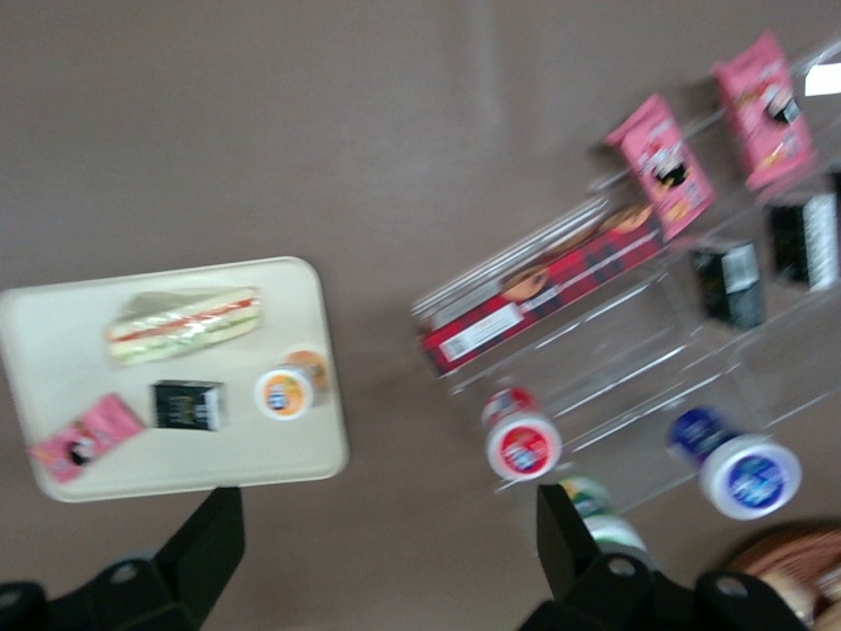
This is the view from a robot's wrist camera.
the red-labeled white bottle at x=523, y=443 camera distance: 415 mm
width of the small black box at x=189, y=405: 73 mm
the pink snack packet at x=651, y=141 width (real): 53 mm
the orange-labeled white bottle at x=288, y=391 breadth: 51 mm
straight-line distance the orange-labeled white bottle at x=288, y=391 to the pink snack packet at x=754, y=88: 522 mm
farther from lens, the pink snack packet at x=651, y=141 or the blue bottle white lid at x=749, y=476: The pink snack packet
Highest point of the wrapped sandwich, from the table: 105 mm
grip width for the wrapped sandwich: 69 mm
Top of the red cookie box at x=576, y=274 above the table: 111 mm
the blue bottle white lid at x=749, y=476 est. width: 60 mm
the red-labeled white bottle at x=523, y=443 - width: 57 mm
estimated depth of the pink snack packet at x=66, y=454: 586 mm
